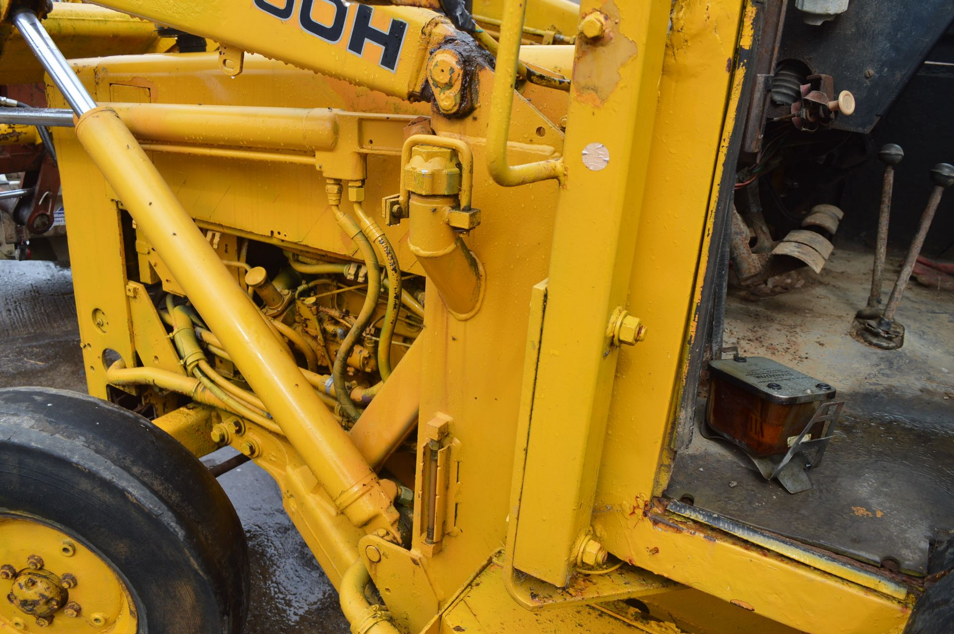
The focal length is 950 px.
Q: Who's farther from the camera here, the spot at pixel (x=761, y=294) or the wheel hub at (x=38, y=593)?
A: The spot at pixel (x=761, y=294)
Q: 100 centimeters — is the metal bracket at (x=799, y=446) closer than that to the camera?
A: Nope
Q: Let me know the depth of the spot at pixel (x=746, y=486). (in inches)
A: 66.4 inches
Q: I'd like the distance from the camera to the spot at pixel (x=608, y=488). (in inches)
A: 61.9 inches
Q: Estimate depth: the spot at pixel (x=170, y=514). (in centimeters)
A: 182.4 centimeters
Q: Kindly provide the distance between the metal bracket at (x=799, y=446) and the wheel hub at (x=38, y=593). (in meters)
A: 1.529 meters
